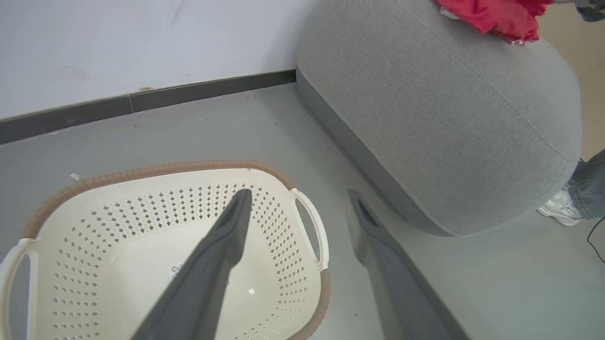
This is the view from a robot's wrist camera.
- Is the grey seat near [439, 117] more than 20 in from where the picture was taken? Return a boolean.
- False
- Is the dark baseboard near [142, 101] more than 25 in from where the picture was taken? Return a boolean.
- False
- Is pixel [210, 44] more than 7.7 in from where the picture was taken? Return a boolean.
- True
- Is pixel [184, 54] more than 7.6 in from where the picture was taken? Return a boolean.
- True
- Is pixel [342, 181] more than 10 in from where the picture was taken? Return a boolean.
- True
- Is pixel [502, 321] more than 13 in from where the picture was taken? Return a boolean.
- True
